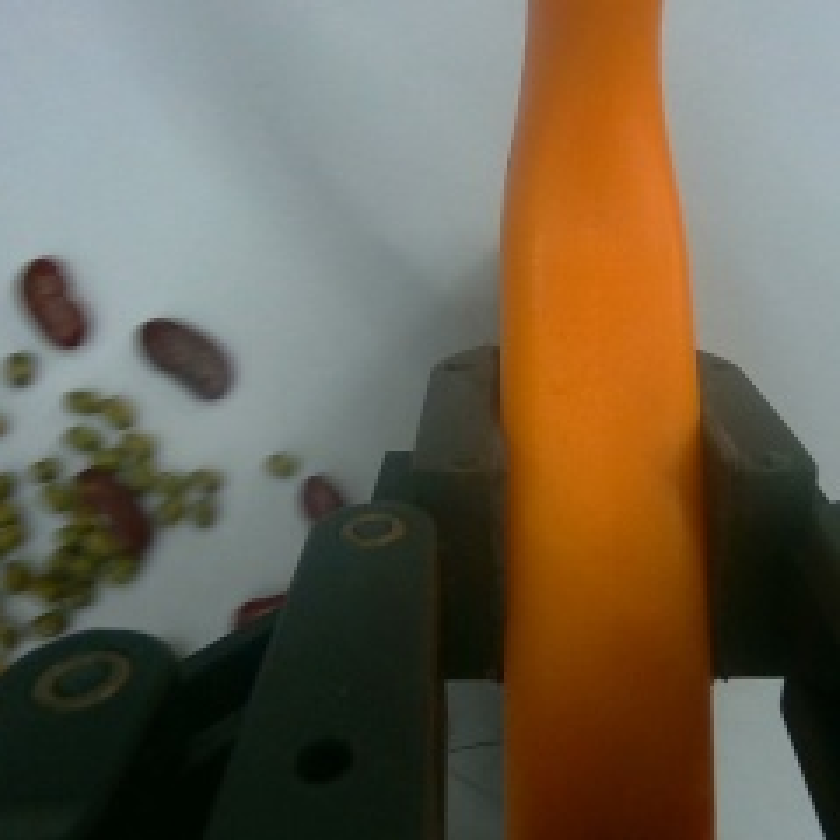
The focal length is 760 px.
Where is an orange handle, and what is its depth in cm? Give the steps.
Position in the image: (600, 400)
Edge pixels: (502, 421), (698, 419)
Span in pixels = √((698 − 502)² + (421 − 419)²) = 196 px
True span ≈ 2.2 cm
Depth = focal length × true span / span in pixels = 760 × 2.2 / 196 = 8.5 cm
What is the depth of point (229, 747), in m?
0.064
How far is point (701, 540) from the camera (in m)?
0.083
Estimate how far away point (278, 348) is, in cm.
13.9
